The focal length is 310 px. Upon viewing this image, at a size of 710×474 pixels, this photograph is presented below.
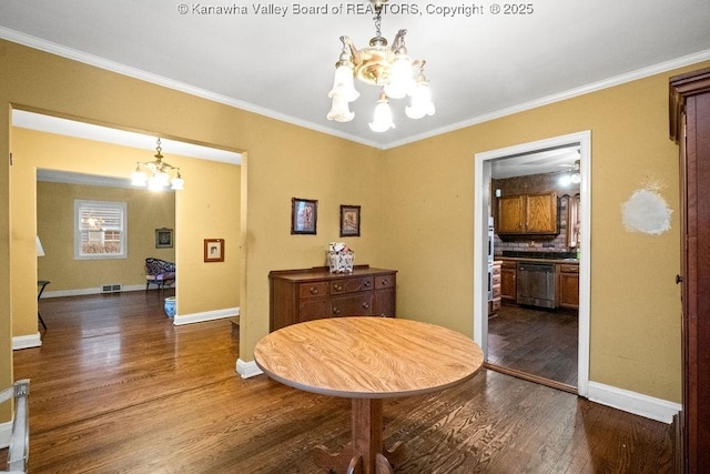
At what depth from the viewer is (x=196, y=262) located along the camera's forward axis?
4914 millimetres

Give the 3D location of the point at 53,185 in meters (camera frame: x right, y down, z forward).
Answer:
(-6.57, -1.11, 6.80)

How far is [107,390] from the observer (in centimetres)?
262

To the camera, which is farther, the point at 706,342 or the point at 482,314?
the point at 482,314

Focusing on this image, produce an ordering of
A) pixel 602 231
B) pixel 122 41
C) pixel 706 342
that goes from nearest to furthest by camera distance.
pixel 706 342 → pixel 122 41 → pixel 602 231

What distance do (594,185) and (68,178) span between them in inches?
366

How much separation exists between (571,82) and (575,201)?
151 inches

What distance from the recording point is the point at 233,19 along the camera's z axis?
71.1 inches

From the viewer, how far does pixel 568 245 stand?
562 cm

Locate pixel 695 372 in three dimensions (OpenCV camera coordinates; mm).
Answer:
(1128, 449, 1033)

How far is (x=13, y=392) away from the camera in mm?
1123

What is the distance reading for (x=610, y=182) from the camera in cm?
244

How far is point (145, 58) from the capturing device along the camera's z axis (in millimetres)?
2213

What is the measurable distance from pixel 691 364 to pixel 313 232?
300 centimetres

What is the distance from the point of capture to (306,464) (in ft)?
5.79

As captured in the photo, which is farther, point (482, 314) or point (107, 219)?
point (107, 219)

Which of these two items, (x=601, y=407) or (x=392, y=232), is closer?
(x=601, y=407)

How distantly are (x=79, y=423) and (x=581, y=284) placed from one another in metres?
3.89

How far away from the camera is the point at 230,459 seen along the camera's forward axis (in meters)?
1.81

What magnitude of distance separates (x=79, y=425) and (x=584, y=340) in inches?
149

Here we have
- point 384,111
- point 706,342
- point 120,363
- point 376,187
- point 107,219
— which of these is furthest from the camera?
point 107,219

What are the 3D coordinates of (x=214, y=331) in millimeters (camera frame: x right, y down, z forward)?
(-1965, 1321, 4363)

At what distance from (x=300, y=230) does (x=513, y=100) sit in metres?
2.42
